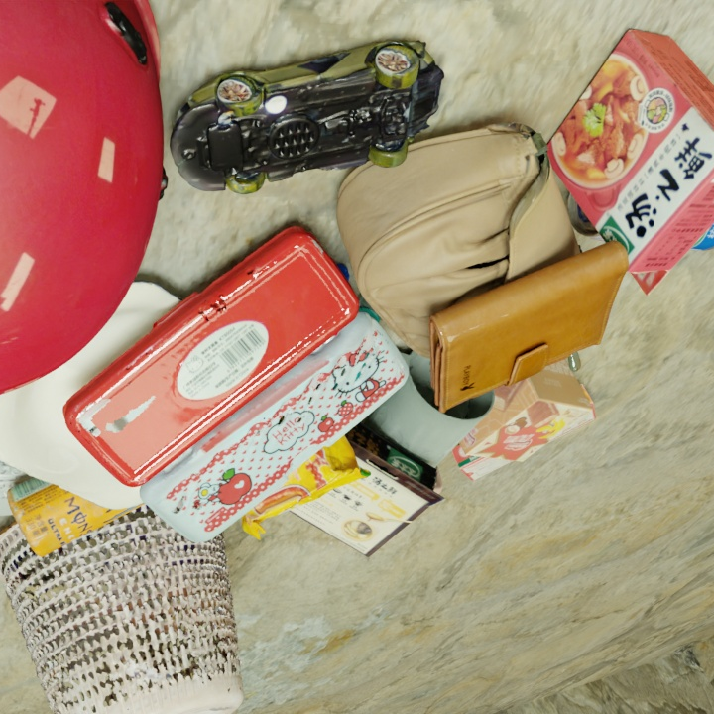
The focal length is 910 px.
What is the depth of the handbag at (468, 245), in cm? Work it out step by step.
Edge pixels: (354, 282), (561, 192)
Actual size ≈ 15.3 cm
Size in the image = √((561 − 354)² + (282 − 192)²) = 226 px
Depth = focal length × actual size / size in the image = 910 × 15.3 / 226 = 61.6 cm
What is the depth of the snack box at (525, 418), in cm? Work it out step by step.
Edge pixels: (461, 451), (582, 384)
Actual size ≈ 12.9 cm
Size in the image = √((582 − 461)² + (451 − 384)²) = 138 px
Depth = focal length × actual size / size in the image = 910 × 12.9 / 138 = 85.1 cm
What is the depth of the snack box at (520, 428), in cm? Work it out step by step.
Edge pixels: (455, 461), (583, 386)
Actual size ≈ 16.1 cm
Size in the image = √((583 − 455)² + (461 − 386)²) = 148 px
Depth = focal length × actual size / size in the image = 910 × 16.1 / 148 = 99.0 cm
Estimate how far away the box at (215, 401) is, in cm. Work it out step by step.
Edge pixels: (115, 478), (352, 288)
Actual size ≈ 20.4 cm
Size in the image = √((352 − 115)² + (478 − 288)²) = 304 px
Depth = focal length × actual size / size in the image = 910 × 20.4 / 304 = 61.1 cm
